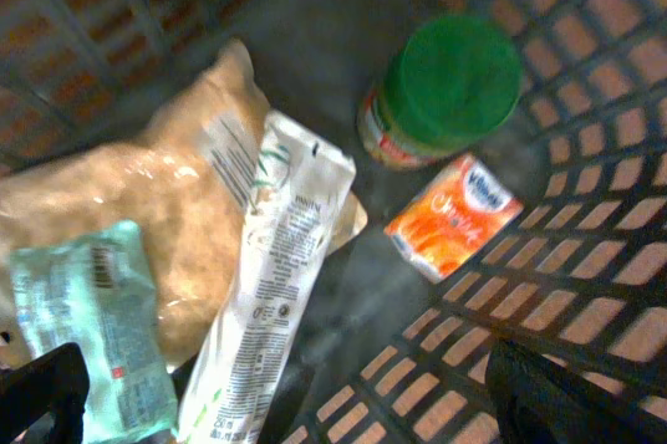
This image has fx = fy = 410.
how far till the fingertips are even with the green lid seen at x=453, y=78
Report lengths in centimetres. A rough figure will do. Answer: It's 15 centimetres.
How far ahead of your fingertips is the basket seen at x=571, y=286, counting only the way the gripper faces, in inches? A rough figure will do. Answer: About 3 inches along the axis.
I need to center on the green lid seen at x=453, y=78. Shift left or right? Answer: For the green lid seen at x=453, y=78, it's right.
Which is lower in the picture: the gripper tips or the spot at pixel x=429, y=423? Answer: In the picture, the spot at pixel x=429, y=423 appears lower than the gripper tips.
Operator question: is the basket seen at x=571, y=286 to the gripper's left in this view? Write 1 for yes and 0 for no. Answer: 0
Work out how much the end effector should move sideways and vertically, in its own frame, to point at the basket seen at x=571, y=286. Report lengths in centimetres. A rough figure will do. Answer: To line the gripper up with the basket seen at x=571, y=286 in its own frame, it should move 14 centimetres to the right and 4 centimetres down.
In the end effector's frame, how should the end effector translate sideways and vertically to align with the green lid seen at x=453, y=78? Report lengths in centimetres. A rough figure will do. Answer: Move 8 centimetres to the right and 5 centimetres up.
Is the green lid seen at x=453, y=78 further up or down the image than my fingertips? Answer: The green lid seen at x=453, y=78 is further up in the image.
